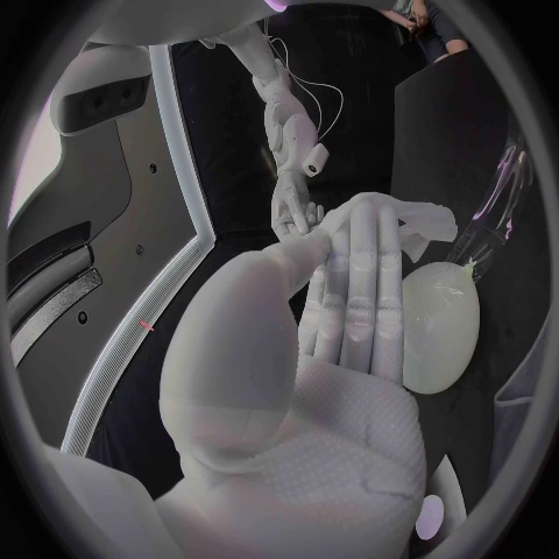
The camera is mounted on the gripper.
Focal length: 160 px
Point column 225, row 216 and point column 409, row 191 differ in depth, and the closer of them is point column 409, row 191.
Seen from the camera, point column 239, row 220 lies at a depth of 47.8 inches.
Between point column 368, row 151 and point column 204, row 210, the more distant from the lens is point column 204, row 210.
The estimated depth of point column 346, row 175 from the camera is 31.5 inches.
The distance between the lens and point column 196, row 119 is 33.2 inches.
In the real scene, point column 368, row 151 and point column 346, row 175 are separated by 6.8 inches, point to point.
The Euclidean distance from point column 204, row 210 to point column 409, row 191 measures 53.1 inches.
